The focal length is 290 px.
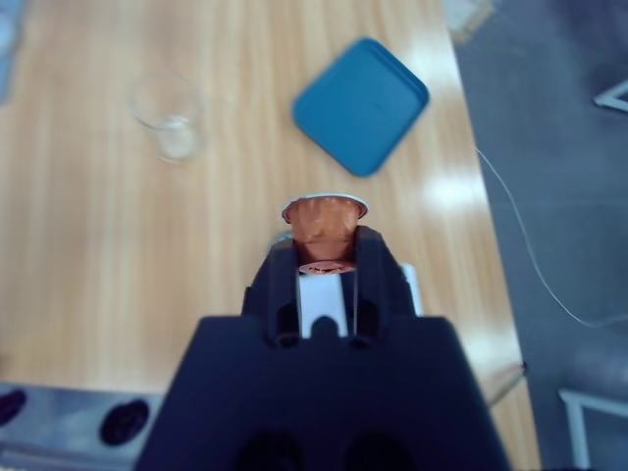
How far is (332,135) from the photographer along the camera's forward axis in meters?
0.47

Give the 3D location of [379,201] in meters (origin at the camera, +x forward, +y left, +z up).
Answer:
(0.471, -0.092, 0.077)

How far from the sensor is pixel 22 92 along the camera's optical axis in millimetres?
347

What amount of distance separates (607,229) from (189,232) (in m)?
2.50

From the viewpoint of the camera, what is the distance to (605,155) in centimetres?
200.2

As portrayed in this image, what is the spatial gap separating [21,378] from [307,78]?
541 millimetres

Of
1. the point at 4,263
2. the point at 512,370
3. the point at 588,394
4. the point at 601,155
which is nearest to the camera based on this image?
the point at 4,263

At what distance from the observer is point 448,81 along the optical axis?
57.3cm

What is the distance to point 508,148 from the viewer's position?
171.2cm

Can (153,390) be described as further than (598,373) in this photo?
No

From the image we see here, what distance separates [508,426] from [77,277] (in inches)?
25.45

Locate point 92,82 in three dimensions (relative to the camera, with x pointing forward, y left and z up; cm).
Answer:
(37.5, 30.2, 21.9)

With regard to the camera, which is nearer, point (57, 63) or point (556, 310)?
point (57, 63)

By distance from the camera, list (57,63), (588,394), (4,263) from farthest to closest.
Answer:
(588,394), (57,63), (4,263)

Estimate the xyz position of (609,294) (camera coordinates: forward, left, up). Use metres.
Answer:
(1.732, -1.753, -0.278)

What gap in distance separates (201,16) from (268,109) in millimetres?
179

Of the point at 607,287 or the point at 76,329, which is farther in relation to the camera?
the point at 607,287

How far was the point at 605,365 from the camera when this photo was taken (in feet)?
5.31

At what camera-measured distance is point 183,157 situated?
0.39 meters

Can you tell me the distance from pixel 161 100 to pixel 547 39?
287.6 centimetres

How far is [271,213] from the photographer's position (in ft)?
1.36

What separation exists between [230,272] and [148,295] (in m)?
0.10

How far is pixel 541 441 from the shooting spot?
1392 mm
